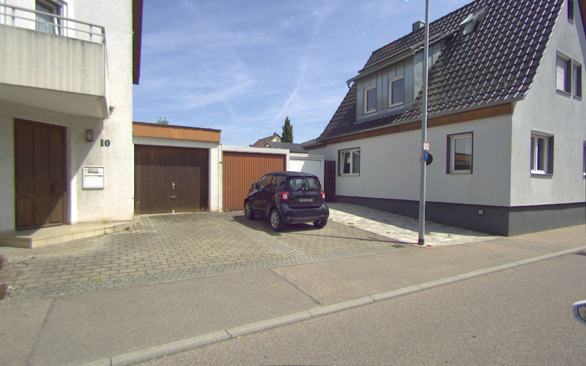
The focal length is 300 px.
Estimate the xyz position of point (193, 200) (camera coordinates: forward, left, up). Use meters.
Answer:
(10.85, 3.69, -0.54)

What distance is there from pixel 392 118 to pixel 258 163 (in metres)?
5.90

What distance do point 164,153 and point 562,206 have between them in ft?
48.6

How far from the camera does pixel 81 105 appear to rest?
6141mm

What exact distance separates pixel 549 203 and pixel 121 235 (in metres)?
13.6

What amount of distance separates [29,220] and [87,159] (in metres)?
1.65

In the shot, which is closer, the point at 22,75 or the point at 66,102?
the point at 22,75

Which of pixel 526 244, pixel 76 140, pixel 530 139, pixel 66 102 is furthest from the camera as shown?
pixel 530 139

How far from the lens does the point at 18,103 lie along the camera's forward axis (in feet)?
19.2

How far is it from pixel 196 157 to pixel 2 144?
5595mm

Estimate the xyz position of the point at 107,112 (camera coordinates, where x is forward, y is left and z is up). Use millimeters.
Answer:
(7263, 4545, 1691)

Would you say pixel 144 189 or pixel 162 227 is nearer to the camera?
pixel 162 227

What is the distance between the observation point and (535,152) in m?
10.8

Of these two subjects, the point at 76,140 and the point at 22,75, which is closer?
the point at 22,75

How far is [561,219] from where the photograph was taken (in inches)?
448

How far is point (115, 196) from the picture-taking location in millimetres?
7356

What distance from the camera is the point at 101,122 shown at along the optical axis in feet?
23.5

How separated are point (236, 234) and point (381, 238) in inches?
143

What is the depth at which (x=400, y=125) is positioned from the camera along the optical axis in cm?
1218

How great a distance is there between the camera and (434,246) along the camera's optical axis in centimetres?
704

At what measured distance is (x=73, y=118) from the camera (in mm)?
6905

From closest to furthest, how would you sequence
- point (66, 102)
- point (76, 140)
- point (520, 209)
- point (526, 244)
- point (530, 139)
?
point (66, 102)
point (76, 140)
point (526, 244)
point (520, 209)
point (530, 139)

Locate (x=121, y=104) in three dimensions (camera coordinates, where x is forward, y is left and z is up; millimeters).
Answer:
(7327, 4247, 1902)
